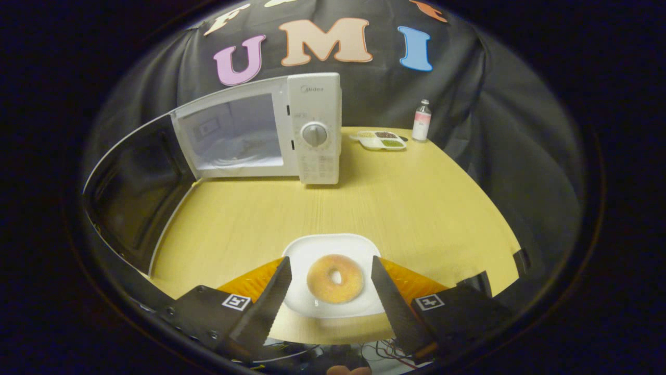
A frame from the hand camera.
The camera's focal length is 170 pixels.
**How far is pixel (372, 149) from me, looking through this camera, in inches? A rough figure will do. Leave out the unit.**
19

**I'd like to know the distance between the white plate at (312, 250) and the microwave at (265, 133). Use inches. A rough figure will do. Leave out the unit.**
11

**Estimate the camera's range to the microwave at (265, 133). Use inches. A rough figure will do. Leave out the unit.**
13

